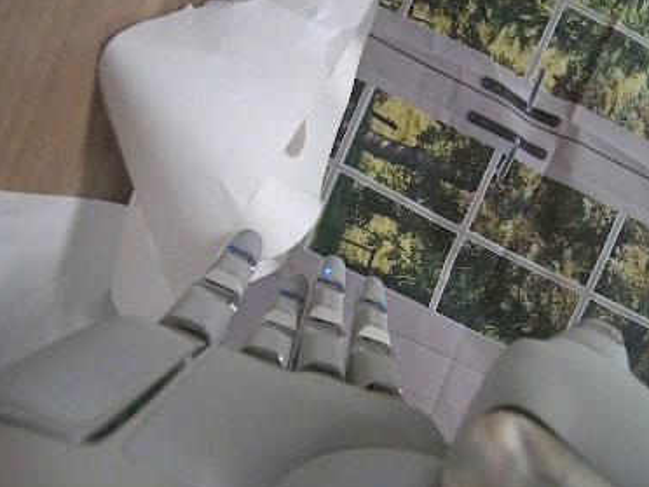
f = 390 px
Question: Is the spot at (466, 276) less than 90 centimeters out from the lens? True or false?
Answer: true

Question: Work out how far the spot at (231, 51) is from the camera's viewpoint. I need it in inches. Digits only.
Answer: 9.2

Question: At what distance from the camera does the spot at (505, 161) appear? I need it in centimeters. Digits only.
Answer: 53.6

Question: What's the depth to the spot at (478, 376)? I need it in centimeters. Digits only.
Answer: 53.3

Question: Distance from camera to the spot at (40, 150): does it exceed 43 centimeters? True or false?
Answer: false

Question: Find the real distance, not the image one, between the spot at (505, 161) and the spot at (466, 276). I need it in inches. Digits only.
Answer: 6.4

